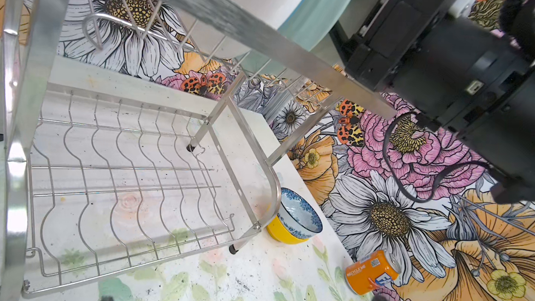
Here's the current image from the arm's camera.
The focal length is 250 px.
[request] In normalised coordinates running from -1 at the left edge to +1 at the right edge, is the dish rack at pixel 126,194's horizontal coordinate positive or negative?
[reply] negative
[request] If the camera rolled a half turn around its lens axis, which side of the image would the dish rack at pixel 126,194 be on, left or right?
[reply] right
